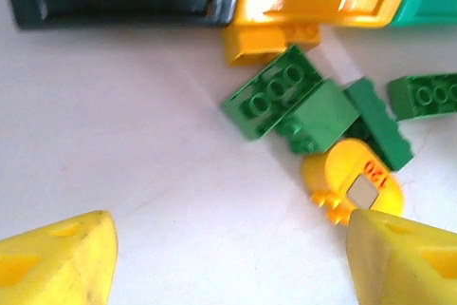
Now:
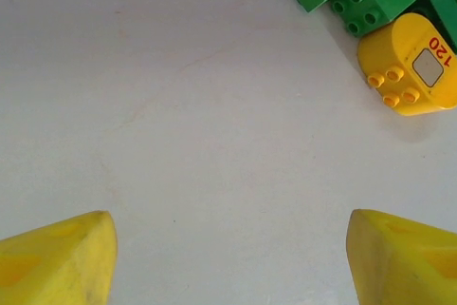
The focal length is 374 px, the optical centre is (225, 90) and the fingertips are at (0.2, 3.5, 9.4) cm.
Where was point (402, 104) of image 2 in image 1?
[343, 222]
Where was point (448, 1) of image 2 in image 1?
[384, 119]
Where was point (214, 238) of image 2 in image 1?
out of view
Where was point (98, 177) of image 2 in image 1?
out of view
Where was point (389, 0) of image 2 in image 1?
[322, 130]
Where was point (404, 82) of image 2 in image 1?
[341, 208]
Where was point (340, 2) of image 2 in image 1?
[281, 128]
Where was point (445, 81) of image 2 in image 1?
[381, 202]
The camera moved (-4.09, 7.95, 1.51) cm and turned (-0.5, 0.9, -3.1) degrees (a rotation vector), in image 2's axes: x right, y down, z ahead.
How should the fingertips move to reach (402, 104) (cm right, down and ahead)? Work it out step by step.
Match in image 1: (343, 222)
Lens distortion: small
With the camera's turn undone = (343, 222) rotated by (0.5, -0.9, 3.1) degrees = (329, 224)
Parallax in y = 224 - 104 = 120 px
Pixels from centre = 224 - 90 = 134 px
Depth = (focal length * move down - pixels from centre * move ahead) / parallax = (374 * 7.95 - 134 * 1.51) / 120 = (2973.3 - 202.34) / 120 = 2770.96 / 120 = 23.1 cm
Right of the camera = (x - centre x) * depth / focal length = (402 - 225) * 23.1 / 374 = 10.9 cm
Down from the camera = (y - centre y) * depth / focal length = (104 - 90) * 23.1 / 374 = 0.9 cm
Offset = (right, down, depth) - fingertips = (10.9, 0.9, 23.1) - (0.2, 3.5, 9.4) = (10.7, -2.6, 13.7) cm
Would closing now pinch that exact spot? no
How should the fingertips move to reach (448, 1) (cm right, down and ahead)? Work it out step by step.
Match in image 1: (384, 119)
Lens distortion: small
With the camera's turn undone = (384, 119) rotated by (0.5, -0.9, 3.1) degrees = (375, 124)
Parallax in y = 124 - 1 = 123 px
Pixels from centre = 124 - 90 = 34 px
Depth = (focal length * move down - pixels from centre * move ahead) / parallax = (374 * 7.95 - 34 * 1.51) / 123 = (2973.3 - 51.34) / 123 = 2921.96 / 123 = 23.8 cm
Right of the camera ≈ 14.5 cm
Down from the camera ≈ -5.7 cm
Offset = (right, down, depth) - fingertips = (14.5, -5.7, 23.8) - (0.2, 3.5, 9.4) = (14.3, -9.2, 14.4) cm
Would closing now pinch that exact spot? no
